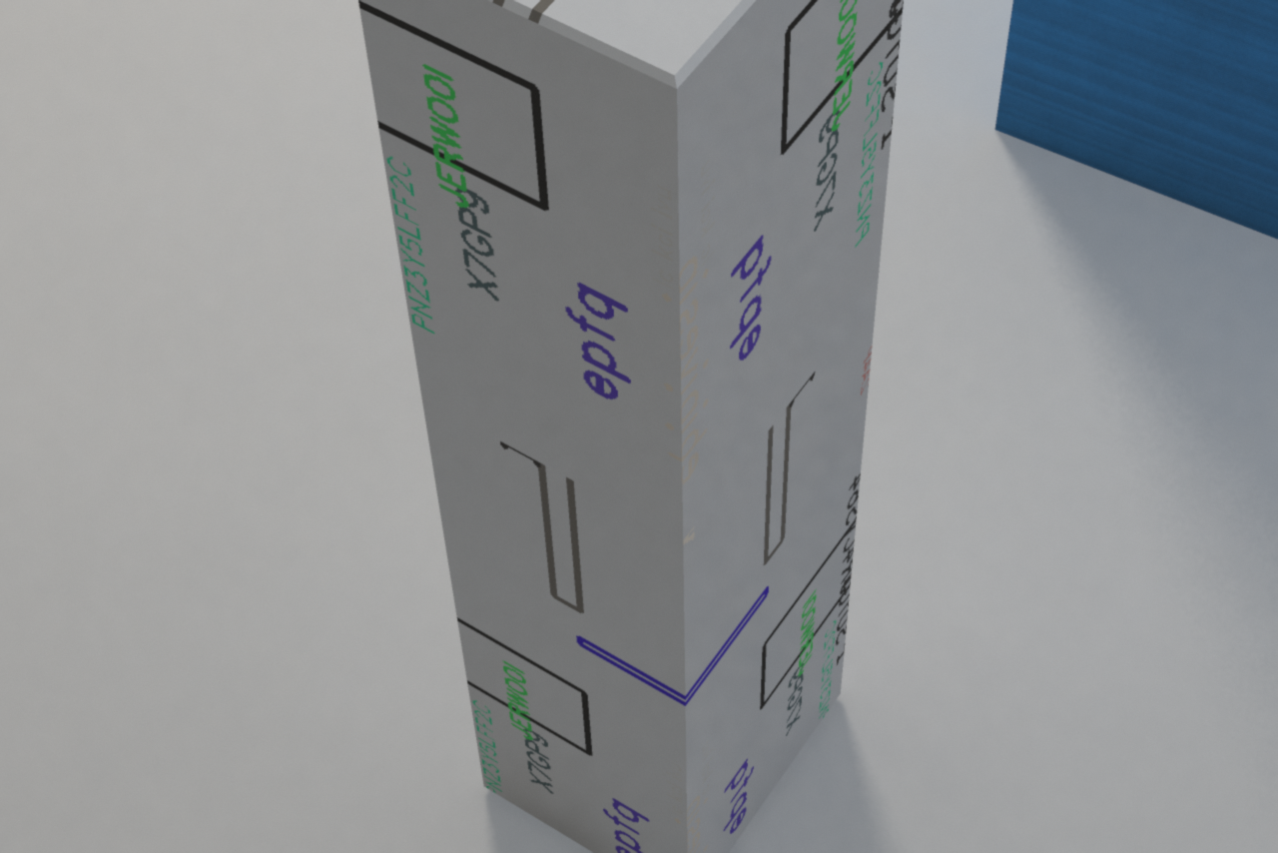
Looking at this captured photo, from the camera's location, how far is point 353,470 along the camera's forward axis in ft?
1.474

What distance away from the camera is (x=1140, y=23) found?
45.4 centimetres

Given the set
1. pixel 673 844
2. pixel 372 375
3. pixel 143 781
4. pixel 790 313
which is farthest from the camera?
pixel 372 375

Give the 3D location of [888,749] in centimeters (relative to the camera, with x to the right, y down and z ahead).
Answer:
(4.3, 5.5, 41.3)

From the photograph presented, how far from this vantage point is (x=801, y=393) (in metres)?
0.320

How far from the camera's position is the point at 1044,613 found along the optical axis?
42.8 centimetres

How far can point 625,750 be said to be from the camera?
364 mm

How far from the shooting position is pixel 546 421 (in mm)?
304

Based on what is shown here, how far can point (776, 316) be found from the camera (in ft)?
0.976

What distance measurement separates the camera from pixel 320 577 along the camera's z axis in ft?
1.430

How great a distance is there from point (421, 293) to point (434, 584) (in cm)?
14.2

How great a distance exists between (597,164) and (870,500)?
196 millimetres

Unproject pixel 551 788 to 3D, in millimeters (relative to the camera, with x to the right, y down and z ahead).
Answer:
(-14, 59, 392)

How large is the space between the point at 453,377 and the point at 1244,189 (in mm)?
219

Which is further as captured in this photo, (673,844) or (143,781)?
(143,781)

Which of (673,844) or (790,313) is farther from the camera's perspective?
(673,844)

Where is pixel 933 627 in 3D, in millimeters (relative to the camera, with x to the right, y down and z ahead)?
(52, 36, 427)

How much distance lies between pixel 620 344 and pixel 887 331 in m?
0.192

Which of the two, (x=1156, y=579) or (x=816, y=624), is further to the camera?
(x=1156, y=579)

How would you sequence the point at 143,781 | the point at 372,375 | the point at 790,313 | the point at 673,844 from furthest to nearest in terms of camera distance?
the point at 372,375
the point at 143,781
the point at 673,844
the point at 790,313

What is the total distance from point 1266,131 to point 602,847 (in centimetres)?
18.7

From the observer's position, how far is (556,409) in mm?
301
